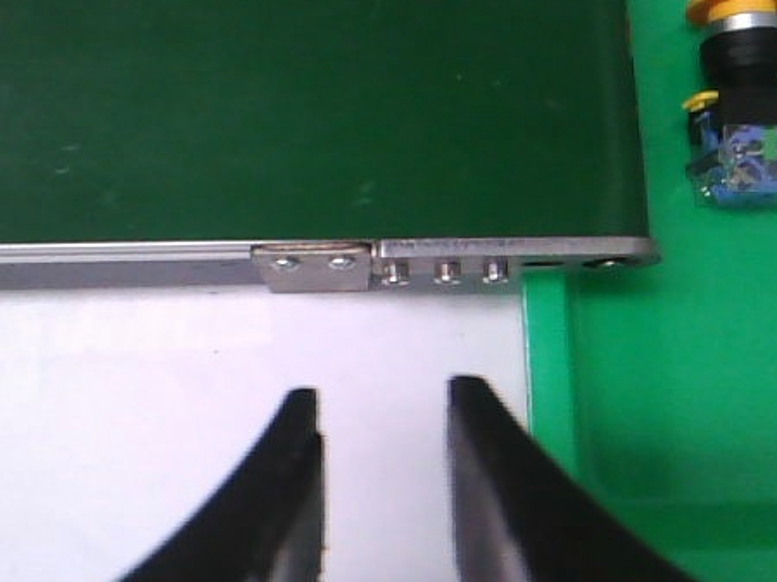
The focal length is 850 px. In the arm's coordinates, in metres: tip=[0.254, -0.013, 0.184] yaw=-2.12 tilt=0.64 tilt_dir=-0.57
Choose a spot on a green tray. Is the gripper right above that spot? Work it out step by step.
Green tray: at (738, 392)
Where the gripper would land: (391, 459)
Offset right in the image ≈ 0.118 m
Offset up in the image ≈ 0.021 m
Image right, in the arm's axes = (cos(yaw), sin(yaw)) = (cos(-2.12), sin(-2.12)) = (-0.522, -0.853)
Image up, in the arm's axes = (-sin(yaw), cos(yaw)) = (0.853, -0.522)
Move = offset right × image right + offset up × image up = 0.118 × (-0.522, -0.853) + 0.021 × (0.853, -0.522) = (-0.044, -0.112) m
New position = tip + move = (0.254, -0.013) + (-0.044, -0.112) = (0.210, -0.125) m
Distance to move = √((-0.044)² + (-0.112)²) = 0.120 m
Lined up (within 0.02 m)? 0.120 ≥ 0.02, so no
